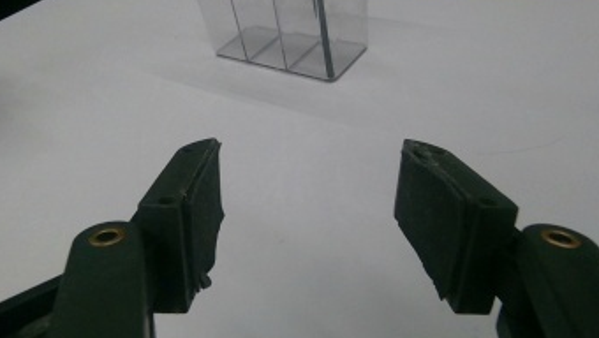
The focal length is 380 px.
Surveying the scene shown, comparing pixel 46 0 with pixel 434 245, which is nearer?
pixel 434 245

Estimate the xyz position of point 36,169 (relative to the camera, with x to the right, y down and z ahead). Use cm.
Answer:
(-19.1, 0.1, 26.5)

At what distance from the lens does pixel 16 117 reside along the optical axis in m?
0.32

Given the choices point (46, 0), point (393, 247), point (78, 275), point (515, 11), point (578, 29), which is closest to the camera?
point (78, 275)

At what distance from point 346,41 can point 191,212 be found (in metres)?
0.23

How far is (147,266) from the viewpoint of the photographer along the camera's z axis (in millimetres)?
65

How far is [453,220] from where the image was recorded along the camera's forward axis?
0.261 ft

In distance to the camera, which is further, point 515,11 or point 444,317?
point 515,11

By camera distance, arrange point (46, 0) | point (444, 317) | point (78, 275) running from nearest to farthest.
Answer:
1. point (78, 275)
2. point (444, 317)
3. point (46, 0)

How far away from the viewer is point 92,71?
0.36 metres

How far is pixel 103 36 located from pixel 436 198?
440 mm

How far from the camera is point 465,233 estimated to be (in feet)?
0.25

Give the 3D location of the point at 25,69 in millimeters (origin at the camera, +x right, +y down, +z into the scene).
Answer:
(-287, -104, 381)

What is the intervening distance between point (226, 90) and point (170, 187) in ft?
0.77

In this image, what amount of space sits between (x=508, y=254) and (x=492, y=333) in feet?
0.33

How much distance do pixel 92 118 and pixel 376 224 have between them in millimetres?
242

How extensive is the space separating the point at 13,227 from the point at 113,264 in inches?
8.79

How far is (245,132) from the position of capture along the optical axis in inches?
10.30

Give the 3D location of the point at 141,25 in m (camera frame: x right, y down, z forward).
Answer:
(-0.178, -0.162, 0.418)

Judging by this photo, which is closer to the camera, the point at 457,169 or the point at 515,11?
the point at 457,169

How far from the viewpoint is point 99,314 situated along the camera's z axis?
0.172 feet

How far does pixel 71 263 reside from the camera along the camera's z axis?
62 mm

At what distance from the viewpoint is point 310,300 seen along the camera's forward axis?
6.85 inches
